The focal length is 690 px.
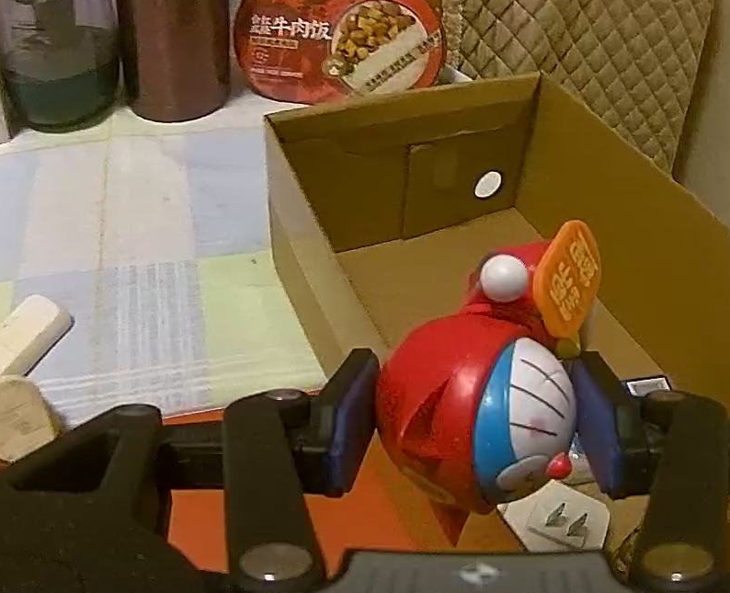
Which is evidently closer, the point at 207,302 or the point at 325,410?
the point at 325,410

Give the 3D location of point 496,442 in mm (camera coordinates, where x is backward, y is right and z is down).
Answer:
(-126, 24, 28)

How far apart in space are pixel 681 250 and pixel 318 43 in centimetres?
40.7

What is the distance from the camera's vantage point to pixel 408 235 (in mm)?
534

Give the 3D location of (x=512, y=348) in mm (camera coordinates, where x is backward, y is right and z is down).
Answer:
(-134, 29, 11)

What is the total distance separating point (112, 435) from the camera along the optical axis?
3.70 inches

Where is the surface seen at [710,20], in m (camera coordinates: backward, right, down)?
(-0.870, 0.507, -0.405)

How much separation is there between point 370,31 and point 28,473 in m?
0.61

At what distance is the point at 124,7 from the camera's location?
1.887ft

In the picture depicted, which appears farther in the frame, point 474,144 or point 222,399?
point 474,144

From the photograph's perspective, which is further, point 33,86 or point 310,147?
point 33,86

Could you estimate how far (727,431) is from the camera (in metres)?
0.09

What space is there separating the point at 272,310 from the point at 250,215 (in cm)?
10.5

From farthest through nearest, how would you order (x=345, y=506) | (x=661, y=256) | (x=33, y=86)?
(x=33, y=86), (x=661, y=256), (x=345, y=506)

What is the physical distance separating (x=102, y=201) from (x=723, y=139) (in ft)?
2.80

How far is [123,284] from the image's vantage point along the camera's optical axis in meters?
0.49

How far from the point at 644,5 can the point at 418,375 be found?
80.7cm

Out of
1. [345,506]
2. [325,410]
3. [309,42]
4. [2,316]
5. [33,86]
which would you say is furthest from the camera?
[309,42]

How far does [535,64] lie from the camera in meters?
0.77

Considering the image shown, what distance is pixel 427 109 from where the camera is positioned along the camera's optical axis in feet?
1.50

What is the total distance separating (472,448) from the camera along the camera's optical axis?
0.13 m

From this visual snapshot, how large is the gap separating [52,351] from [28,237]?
0.13m

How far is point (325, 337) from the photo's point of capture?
1.321 feet
